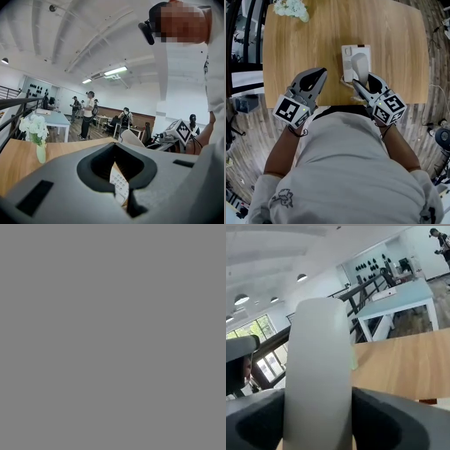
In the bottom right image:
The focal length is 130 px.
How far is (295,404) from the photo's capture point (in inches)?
3.32

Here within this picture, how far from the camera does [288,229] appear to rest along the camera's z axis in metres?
3.381

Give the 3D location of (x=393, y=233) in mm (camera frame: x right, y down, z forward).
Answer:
(2328, -4001, 4231)

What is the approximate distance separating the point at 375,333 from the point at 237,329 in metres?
7.251

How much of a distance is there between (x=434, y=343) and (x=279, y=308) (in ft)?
28.098

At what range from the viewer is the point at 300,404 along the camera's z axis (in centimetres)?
8.4

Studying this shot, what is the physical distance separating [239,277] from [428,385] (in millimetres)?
6357

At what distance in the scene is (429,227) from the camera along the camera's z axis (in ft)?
11.197

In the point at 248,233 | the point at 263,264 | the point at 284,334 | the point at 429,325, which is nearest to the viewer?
the point at 284,334

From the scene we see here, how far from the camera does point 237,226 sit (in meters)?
2.010

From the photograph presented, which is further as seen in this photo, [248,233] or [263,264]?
[263,264]

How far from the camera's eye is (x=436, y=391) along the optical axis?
1.097 ft

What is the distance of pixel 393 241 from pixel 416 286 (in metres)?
5.519

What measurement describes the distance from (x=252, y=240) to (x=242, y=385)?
4.722m

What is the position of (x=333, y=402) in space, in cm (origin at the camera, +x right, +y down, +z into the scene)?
(-0.2, 4.3, 8.5)

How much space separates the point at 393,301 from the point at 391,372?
1.096 metres

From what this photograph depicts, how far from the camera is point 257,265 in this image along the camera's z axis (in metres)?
4.308

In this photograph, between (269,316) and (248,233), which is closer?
(248,233)

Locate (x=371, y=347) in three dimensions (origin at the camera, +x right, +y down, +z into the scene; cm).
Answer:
(18.2, 5.4, 72.6)

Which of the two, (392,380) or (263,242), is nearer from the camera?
(392,380)

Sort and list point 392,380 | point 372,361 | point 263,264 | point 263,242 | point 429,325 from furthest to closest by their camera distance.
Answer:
point 263,264
point 263,242
point 429,325
point 372,361
point 392,380

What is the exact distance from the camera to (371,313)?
1.391 metres

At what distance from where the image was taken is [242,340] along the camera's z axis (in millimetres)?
152
